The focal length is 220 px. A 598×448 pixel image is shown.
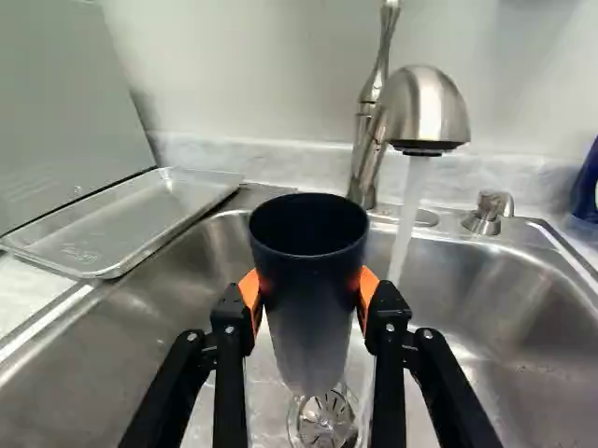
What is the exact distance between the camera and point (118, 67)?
402 mm

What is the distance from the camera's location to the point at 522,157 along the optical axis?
36.2 cm

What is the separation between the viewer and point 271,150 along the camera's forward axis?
462mm

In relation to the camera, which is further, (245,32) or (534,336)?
(245,32)

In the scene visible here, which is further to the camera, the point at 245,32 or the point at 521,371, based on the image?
the point at 245,32

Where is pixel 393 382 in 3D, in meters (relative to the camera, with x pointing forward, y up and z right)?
(0.095, -0.065, 0.037)

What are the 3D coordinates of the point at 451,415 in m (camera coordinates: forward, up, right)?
(0.085, -0.072, 0.056)

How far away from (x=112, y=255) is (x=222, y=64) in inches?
15.24

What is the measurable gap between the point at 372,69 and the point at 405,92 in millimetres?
285

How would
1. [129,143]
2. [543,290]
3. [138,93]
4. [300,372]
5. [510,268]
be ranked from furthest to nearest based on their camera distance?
1. [138,93]
2. [129,143]
3. [510,268]
4. [543,290]
5. [300,372]

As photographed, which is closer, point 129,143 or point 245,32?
point 245,32

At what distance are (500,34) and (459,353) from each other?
1.599ft

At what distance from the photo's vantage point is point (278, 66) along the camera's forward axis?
39.7 centimetres

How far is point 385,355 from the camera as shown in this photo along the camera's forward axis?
0.352 feet

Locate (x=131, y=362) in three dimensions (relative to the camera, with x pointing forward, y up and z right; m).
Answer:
(0.283, -0.170, -0.232)

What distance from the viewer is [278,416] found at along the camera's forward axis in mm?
323

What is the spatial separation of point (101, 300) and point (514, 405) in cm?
53.5

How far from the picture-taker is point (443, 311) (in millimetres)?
368

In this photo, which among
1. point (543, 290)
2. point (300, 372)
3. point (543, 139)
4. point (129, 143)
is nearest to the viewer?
point (300, 372)

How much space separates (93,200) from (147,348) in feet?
0.962

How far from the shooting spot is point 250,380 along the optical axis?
1.181ft

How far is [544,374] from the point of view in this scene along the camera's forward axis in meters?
0.263

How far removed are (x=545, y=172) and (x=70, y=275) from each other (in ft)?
2.353
